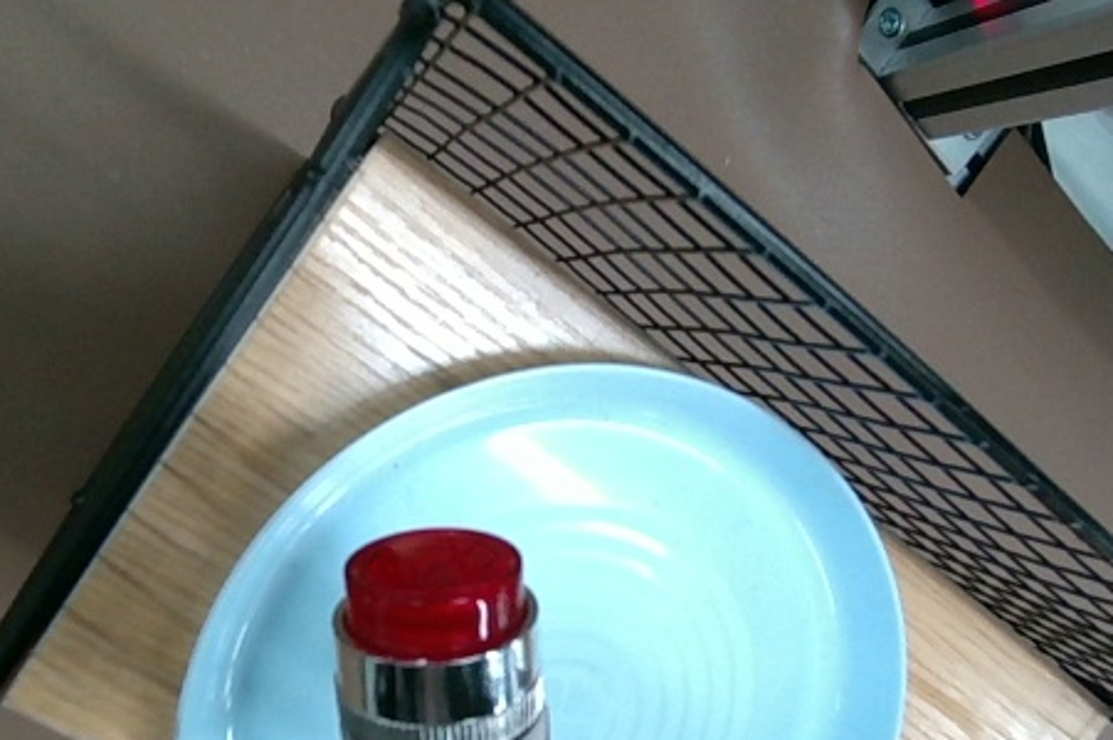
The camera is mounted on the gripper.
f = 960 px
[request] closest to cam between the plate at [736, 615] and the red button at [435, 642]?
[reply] red button
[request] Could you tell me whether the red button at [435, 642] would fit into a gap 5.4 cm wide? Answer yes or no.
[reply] Yes
